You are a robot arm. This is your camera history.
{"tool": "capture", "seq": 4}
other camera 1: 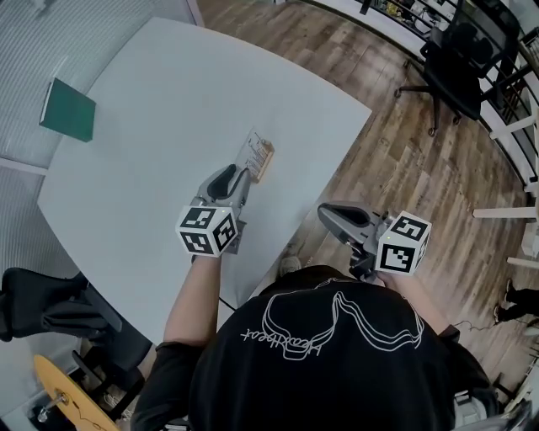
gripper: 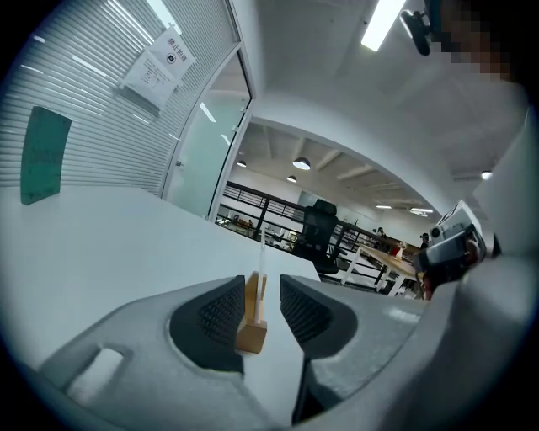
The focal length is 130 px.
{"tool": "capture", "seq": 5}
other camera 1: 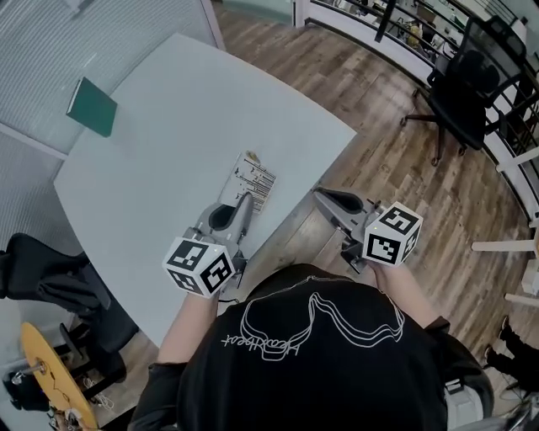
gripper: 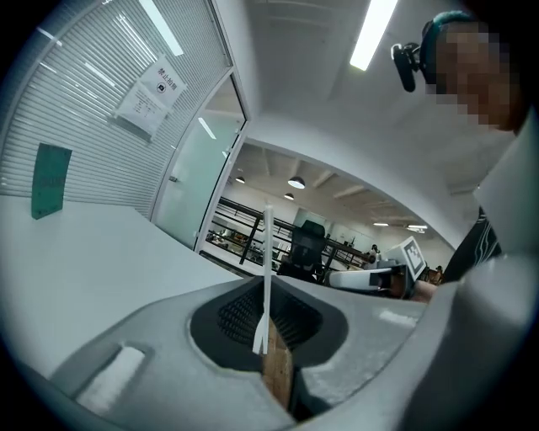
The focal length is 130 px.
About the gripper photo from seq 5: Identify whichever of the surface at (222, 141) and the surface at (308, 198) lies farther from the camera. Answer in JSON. {"estimate": "surface at (308, 198)"}
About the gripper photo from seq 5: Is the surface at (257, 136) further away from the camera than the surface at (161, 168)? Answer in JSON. {"estimate": true}
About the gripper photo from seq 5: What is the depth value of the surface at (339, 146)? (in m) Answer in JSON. {"estimate_m": 1.89}
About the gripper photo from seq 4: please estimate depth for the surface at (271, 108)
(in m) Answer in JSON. {"estimate_m": 1.76}
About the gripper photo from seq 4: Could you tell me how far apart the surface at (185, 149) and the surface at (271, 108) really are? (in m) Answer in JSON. {"estimate_m": 1.62}
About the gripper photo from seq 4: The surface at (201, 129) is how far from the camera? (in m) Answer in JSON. {"estimate_m": 1.05}
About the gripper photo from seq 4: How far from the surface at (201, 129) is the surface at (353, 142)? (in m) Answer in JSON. {"estimate_m": 2.21}
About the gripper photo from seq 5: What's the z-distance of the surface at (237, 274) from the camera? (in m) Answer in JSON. {"estimate_m": 1.87}
